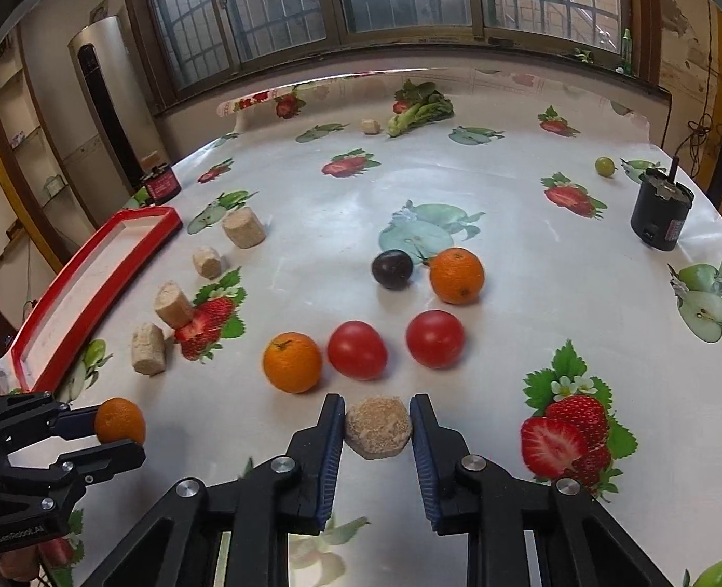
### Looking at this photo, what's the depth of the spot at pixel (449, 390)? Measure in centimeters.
Its depth is about 16.5 cm.

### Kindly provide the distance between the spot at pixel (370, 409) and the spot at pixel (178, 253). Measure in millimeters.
They're about 315 mm apart.

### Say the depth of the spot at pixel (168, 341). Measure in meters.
The camera is 0.230 m from the spot at pixel (168, 341).

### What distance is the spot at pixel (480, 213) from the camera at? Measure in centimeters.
Roughly 27.2 cm from the viewpoint.

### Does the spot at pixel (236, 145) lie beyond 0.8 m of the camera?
No.

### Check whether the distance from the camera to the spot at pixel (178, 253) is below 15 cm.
No.

